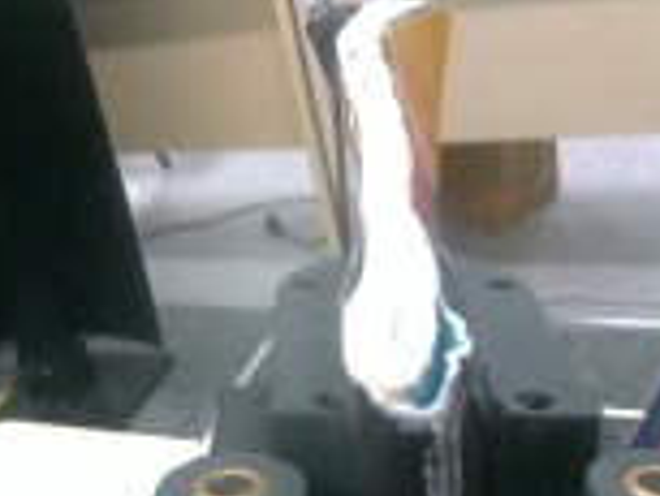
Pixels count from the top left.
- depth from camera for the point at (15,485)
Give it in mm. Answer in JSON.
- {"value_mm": 517}
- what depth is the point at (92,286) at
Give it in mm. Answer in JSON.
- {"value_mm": 1555}
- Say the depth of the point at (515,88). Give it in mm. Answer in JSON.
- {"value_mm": 1525}
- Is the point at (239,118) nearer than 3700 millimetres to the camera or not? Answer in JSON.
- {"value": true}
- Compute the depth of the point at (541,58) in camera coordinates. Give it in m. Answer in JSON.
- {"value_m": 1.483}
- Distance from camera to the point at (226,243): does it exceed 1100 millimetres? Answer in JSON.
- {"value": true}
